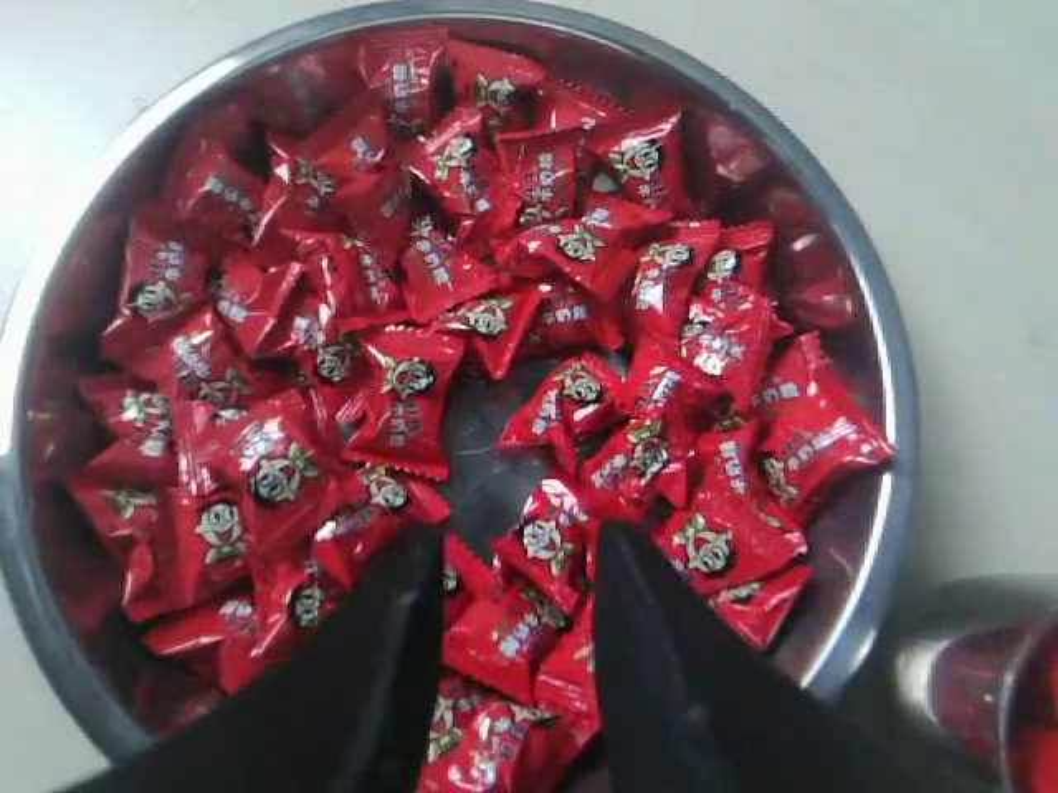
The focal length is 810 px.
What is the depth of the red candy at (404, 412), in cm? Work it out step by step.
Physical size ≈ 3.9 cm
Edge pixels: (395, 466), (420, 331)
Apparent size = √((420 − 395)² + (466 − 331)²) = 137 px
Depth = focal length × physical size / apparent size = 810 × 3.9 / 137 = 23.1 cm
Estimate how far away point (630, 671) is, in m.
0.092
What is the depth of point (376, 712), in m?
0.070
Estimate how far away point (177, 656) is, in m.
0.202
